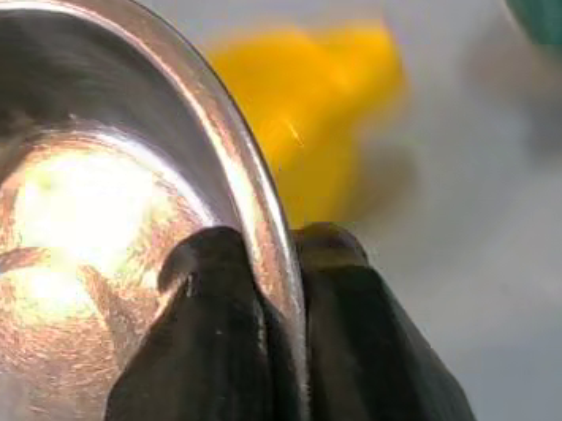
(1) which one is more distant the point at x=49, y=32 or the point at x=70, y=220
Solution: That's the point at x=70, y=220.
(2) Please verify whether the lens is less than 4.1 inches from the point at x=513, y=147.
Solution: nope
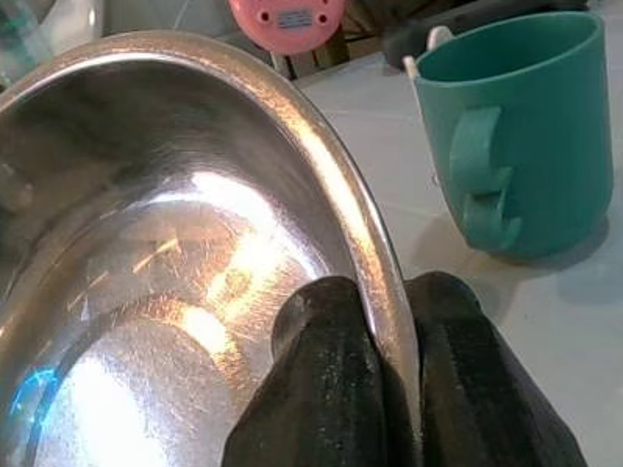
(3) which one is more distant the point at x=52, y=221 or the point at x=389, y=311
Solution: That's the point at x=52, y=221.
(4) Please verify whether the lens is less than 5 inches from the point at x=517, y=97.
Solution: nope
